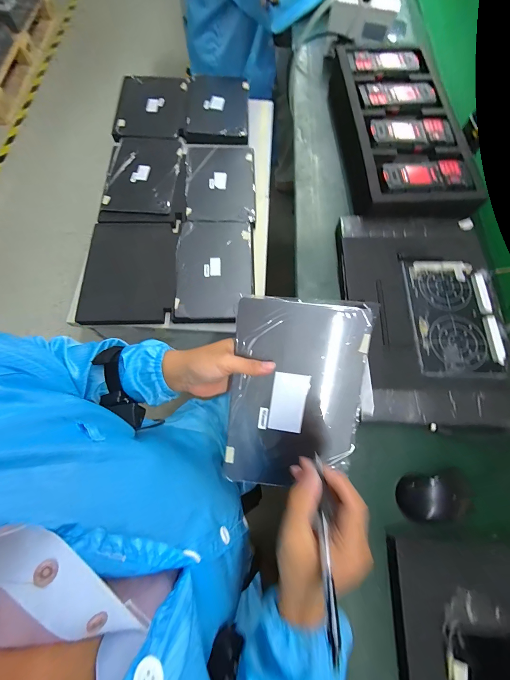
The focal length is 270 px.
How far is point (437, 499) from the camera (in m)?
0.38
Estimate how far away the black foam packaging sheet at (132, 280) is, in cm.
63.5
